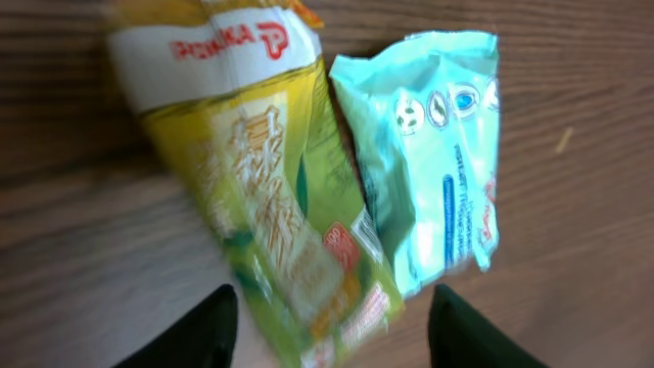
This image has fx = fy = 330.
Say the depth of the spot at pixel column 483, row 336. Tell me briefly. The spot at pixel column 483, row 336 appears at a camera distance of 6.4cm.
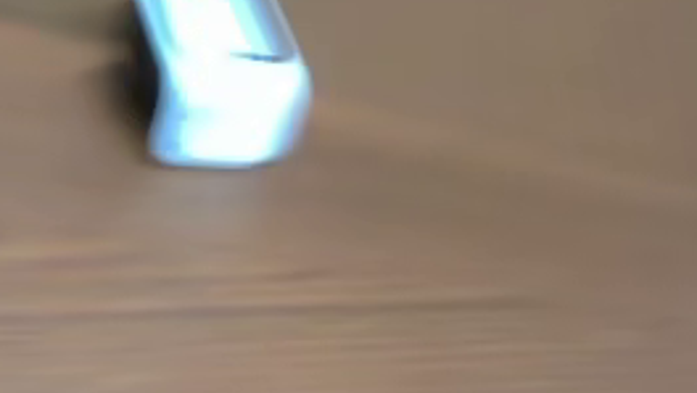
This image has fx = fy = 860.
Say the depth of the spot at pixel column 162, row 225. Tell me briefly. The spot at pixel column 162, row 225 appears at a camera distance of 45.7cm.
